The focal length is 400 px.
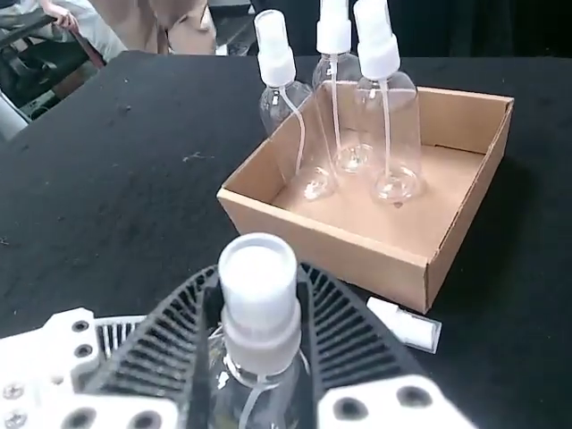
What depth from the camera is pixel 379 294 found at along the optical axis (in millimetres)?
260

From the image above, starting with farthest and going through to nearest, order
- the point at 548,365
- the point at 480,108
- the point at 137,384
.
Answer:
the point at 480,108 > the point at 548,365 > the point at 137,384

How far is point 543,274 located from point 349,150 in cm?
16.0

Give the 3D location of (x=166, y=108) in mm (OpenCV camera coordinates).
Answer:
(-129, -116, 461)

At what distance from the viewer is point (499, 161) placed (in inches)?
11.30

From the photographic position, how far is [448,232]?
225 millimetres

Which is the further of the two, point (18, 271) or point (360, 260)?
point (18, 271)

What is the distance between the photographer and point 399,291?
244 millimetres

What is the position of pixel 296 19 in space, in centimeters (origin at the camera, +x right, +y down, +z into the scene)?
(2.7, -32.2, 68.4)

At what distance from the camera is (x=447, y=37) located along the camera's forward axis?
646 millimetres

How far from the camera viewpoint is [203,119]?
0.429 meters

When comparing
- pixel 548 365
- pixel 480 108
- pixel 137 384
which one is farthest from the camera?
pixel 480 108

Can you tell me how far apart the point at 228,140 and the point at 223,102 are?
0.068m

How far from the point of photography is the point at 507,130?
27.9 cm

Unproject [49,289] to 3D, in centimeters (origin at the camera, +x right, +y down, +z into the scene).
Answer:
(-18.5, 6.3, 32.8)

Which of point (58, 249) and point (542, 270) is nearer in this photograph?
point (542, 270)

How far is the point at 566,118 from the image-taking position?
0.998 feet

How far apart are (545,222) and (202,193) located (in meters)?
0.256

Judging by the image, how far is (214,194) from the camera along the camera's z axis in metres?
0.350

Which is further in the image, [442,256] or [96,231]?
[96,231]

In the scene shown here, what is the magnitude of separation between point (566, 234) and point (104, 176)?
389 mm

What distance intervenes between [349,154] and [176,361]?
0.265m

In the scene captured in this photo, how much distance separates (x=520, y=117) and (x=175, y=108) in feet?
1.106
